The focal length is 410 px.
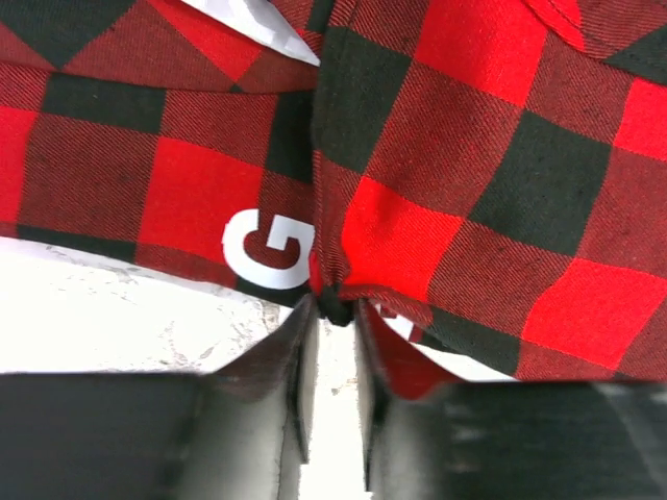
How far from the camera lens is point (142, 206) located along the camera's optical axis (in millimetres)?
145

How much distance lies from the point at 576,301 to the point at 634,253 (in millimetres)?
24

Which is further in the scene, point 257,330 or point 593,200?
point 257,330

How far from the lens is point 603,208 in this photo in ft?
0.437

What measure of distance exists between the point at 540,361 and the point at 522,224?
0.183 ft

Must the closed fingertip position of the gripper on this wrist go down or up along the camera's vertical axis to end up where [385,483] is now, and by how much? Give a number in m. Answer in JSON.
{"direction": "down", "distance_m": 0.022}

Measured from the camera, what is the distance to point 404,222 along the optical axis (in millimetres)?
137

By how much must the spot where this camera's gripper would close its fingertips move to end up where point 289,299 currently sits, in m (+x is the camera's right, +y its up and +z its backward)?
(-0.018, 0.000, -0.011)

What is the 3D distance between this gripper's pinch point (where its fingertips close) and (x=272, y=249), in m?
0.031

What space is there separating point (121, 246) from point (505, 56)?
0.141 meters

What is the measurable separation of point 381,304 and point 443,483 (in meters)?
0.108

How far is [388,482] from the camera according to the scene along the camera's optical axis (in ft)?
0.221

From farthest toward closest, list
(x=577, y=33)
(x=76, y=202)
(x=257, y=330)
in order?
(x=257, y=330) > (x=76, y=202) > (x=577, y=33)

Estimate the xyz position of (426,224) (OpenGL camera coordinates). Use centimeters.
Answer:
(2.9, 0.9, -13.7)

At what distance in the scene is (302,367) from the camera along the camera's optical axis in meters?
0.091

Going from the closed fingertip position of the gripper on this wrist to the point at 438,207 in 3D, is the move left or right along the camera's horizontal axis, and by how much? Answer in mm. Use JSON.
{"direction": "right", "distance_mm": 34}

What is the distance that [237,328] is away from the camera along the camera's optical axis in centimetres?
17.0

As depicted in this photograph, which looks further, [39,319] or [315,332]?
[39,319]

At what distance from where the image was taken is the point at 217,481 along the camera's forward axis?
0.042 metres

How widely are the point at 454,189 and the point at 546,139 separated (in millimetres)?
32

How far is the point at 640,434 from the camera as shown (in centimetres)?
3.1

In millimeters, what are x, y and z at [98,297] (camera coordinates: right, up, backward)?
(-97, -18, -162)

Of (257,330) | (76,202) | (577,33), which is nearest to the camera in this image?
(577,33)

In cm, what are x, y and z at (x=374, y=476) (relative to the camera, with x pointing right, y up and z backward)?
(0.6, -4.1, -7.3)

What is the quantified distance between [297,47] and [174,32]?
0.040 meters

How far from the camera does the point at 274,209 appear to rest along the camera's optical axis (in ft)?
0.494
